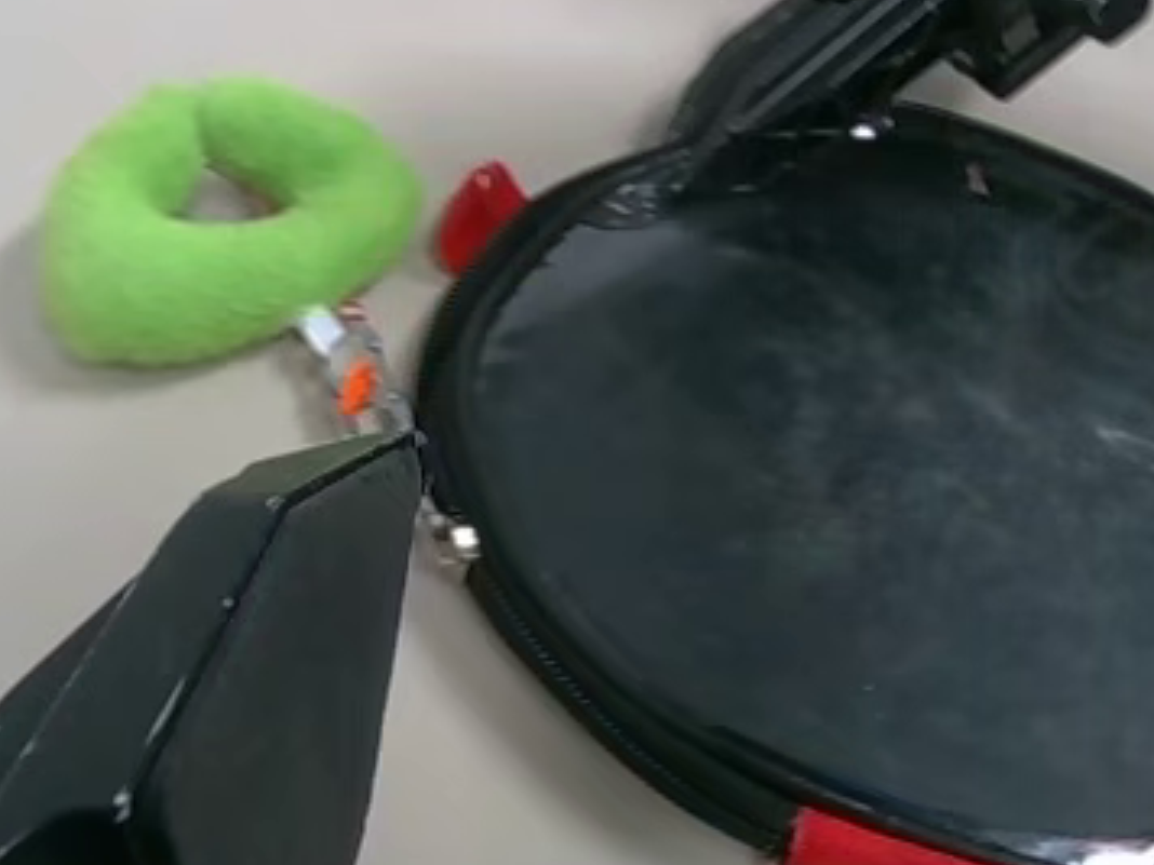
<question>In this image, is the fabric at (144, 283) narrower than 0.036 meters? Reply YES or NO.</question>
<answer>NO.</answer>
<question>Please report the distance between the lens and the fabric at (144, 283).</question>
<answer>Approximately 0.231 meters.</answer>
